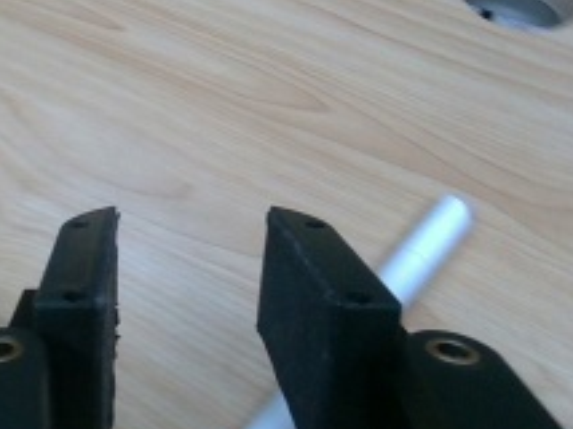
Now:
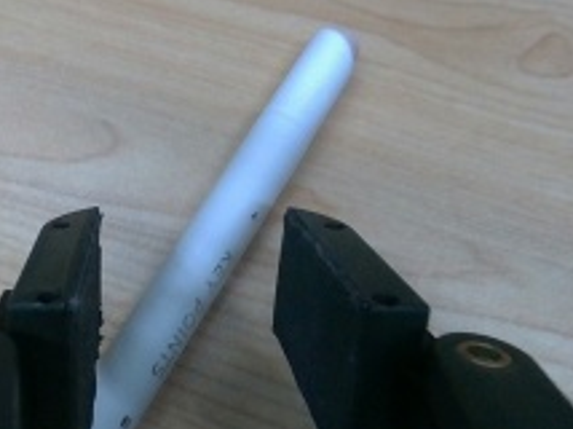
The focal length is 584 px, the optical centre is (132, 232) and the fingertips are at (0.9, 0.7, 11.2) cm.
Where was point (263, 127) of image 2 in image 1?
[397, 257]
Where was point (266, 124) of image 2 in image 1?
[400, 255]
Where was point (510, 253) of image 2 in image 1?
[571, 378]
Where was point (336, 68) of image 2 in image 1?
[456, 222]
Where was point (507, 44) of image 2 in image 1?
out of view
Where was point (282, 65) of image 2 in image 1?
[416, 214]
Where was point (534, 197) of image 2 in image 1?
out of view
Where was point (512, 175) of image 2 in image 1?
out of view
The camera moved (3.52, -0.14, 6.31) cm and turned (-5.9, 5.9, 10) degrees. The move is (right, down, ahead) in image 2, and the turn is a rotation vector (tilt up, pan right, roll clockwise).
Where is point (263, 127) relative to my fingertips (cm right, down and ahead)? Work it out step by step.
Same point in image 1: (397, 257)
Lens distortion: small
Without the rotation = (397, 257) rotated by (5.9, -5.9, -10) degrees = (324, 158)
Shift in x = 324 - 263 = 61 px
Pixels from centre = 324 - 132 = 192 px
Depth = (focal length × move right - pixels from centre × move ahead) / shift = (584 × 3.52 - 192 × 6.31) / 61 = (2055.68 - 1211.52) / 61 = 844.16 / 61 = 13.8 cm
Right of the camera = (x - centre x) × depth / focal length = (263 - 132) × 13.8 / 584 = 3.1 cm
Down from the camera = (y - centre y) × depth / focal length = (127 - 232) × 13.8 / 584 = -2.5 cm
Offset = (right, down, depth) - fingertips = (3.1, -2.5, 13.8) - (0.9, 0.7, 11.2) = (2.2, -3.2, 2.6) cm
Between the fingers? no
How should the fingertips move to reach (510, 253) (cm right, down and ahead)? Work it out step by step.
Same point in image 1: (571, 378)
Lens distortion: small, but the shift is too small to rely on once the turn is undone
Estimated depth ≈ 12.1 cm
Right of the camera = (x - centre x) × depth / focal length = (510 - 132) × 12.1 / 584 = 7.8 cm
Down from the camera = (y - centre y) × depth / focal length = (253 - 232) × 12.1 / 584 = 0.4 cm
Offset = (right, down, depth) - fingertips = (7.8, 0.4, 12.1) - (0.9, 0.7, 11.2) = (6.9, -0.3, 0.9) cm
Between the fingers? no
